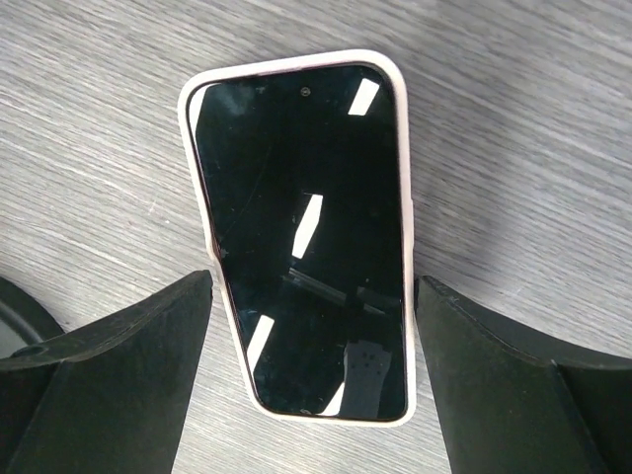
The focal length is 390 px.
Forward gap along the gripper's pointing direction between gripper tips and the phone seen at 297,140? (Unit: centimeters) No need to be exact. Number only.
3
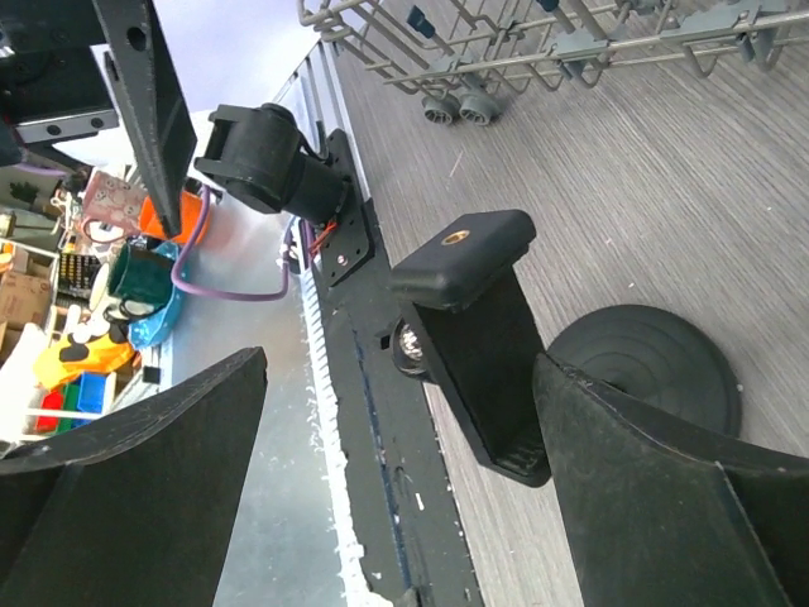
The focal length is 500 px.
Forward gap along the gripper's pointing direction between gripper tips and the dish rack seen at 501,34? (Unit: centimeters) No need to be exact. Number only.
32
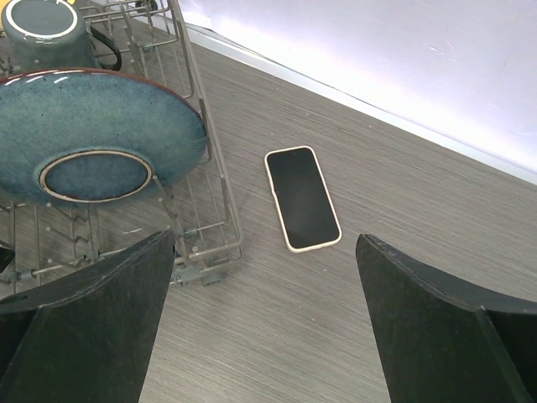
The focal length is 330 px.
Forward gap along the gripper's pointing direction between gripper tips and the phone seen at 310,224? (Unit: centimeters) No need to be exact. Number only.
18
